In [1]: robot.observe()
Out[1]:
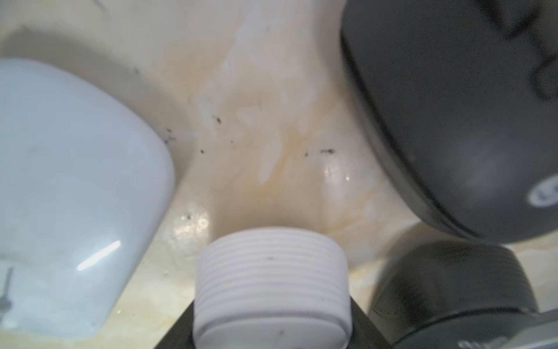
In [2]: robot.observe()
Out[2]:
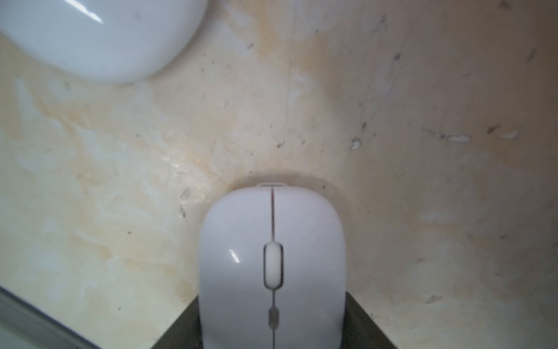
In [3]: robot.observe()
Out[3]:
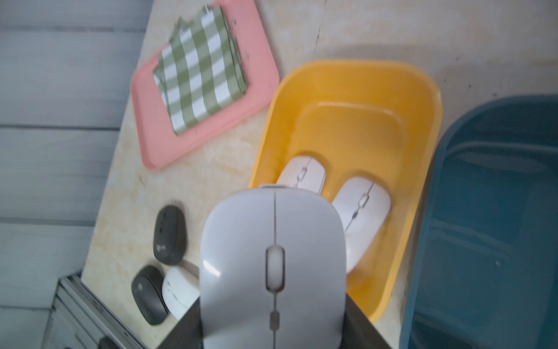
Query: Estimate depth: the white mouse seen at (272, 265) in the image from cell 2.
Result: about 6.7 centimeters
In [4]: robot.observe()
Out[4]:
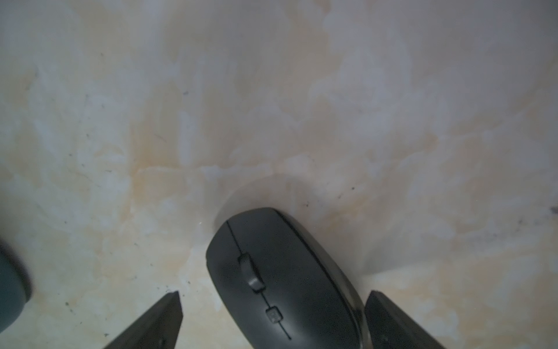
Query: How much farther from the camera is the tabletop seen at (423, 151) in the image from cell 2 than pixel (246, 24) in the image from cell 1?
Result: 2.7 centimeters
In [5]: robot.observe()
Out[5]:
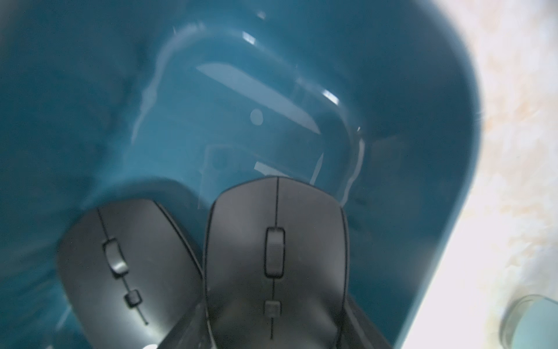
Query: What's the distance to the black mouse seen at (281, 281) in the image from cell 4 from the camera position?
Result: about 8.6 centimeters
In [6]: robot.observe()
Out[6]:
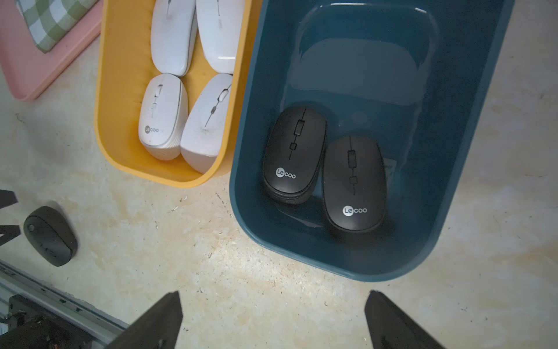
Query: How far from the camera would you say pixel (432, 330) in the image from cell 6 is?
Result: about 19.6 centimeters
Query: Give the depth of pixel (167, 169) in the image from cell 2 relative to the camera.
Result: about 7.6 centimeters
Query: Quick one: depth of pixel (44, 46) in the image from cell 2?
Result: about 6.1 centimeters
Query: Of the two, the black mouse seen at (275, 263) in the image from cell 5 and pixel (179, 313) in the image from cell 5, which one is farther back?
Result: pixel (179, 313) in the image from cell 5
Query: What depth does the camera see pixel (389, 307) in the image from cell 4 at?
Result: about 7.9 centimeters
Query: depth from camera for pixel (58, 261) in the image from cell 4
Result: about 13.4 centimeters
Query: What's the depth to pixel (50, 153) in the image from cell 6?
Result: about 32.3 centimeters
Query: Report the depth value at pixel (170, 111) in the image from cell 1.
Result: about 6.1 centimeters
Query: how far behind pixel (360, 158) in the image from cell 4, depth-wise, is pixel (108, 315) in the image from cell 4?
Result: about 5.8 centimeters
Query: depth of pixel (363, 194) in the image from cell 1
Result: about 7.9 centimeters
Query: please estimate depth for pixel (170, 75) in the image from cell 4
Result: about 8.7 centimeters
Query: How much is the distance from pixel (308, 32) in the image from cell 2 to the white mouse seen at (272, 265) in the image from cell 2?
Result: about 7.4 centimeters
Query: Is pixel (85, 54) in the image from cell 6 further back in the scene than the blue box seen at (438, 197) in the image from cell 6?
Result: yes
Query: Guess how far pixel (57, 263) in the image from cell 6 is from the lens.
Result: about 30.6 centimeters
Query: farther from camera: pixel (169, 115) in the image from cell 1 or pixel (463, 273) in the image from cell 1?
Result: pixel (463, 273) in the image from cell 1
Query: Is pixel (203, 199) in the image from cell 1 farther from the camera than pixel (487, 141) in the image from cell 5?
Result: no
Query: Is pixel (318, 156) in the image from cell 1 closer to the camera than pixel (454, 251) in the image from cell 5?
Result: yes
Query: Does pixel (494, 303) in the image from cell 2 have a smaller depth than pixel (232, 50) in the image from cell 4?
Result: no
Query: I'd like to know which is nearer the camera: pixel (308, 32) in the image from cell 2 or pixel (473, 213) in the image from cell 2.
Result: pixel (308, 32) in the image from cell 2
